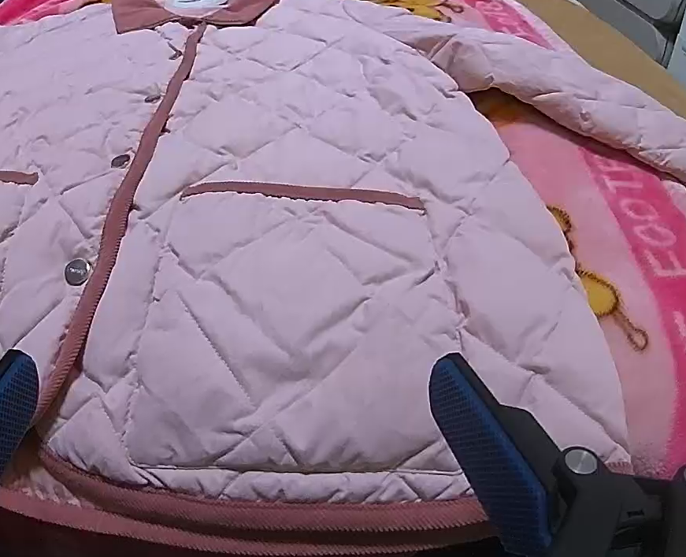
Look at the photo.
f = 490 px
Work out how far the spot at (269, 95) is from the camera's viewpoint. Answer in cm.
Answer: 37.2
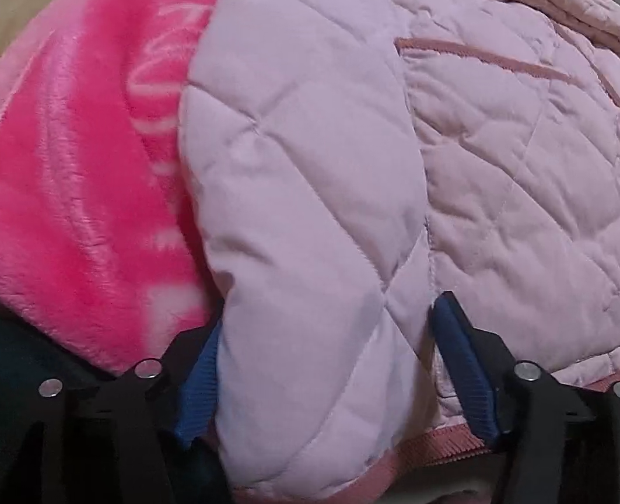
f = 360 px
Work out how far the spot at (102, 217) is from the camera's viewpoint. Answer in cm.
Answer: 10.9
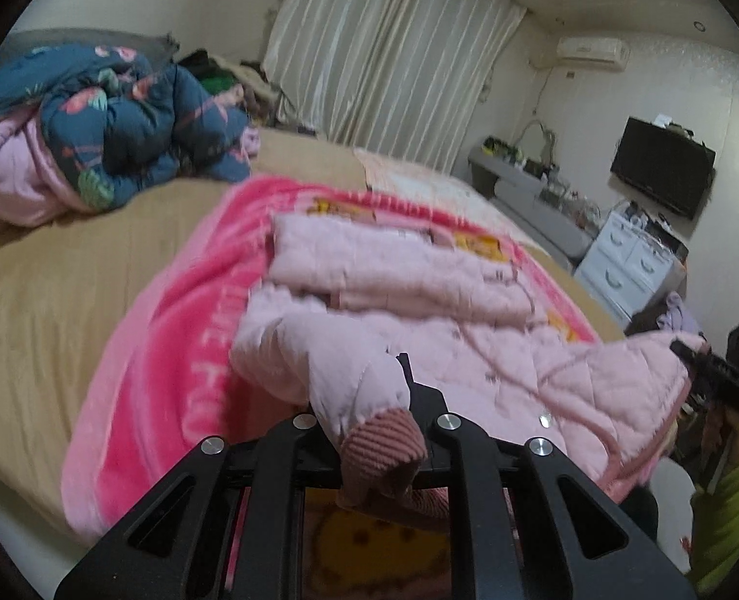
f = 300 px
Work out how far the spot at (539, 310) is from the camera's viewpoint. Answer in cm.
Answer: 53.3
